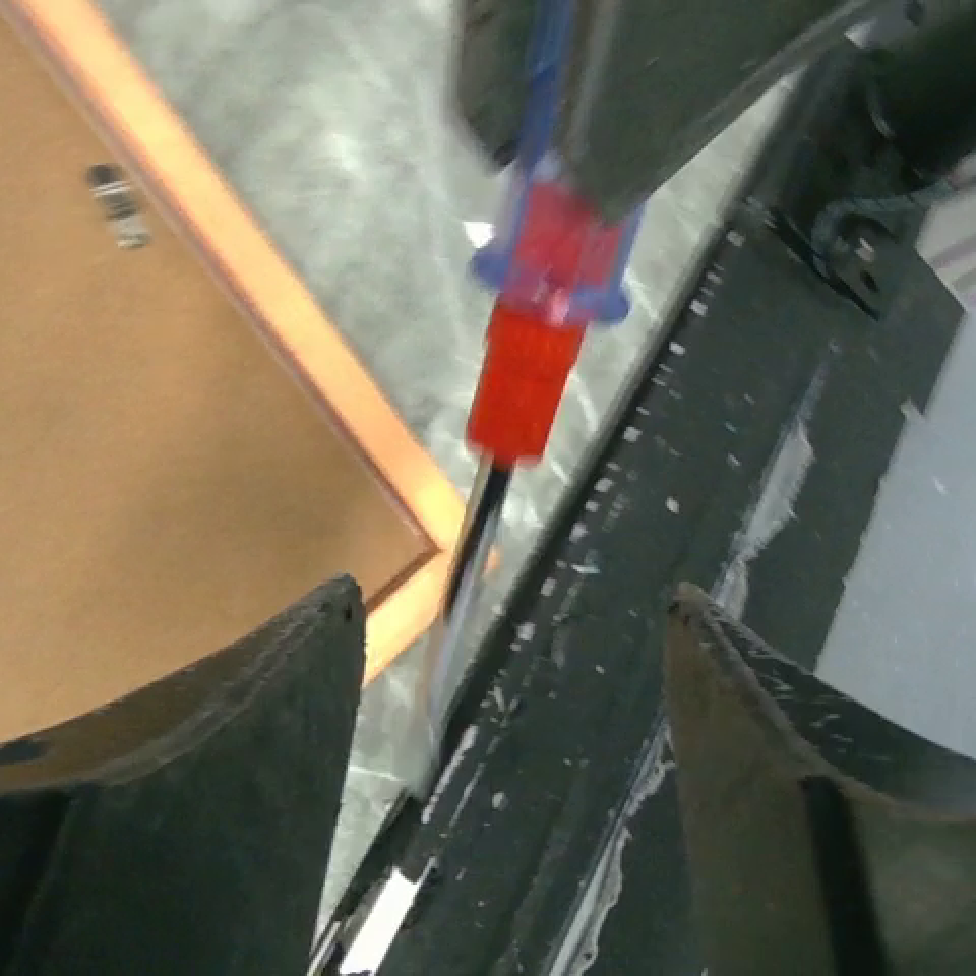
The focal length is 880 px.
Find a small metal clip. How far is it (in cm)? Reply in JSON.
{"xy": [106, 184], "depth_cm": 22.8}
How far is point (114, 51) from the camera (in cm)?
22.7
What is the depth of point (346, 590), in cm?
13.5
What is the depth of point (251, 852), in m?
0.088
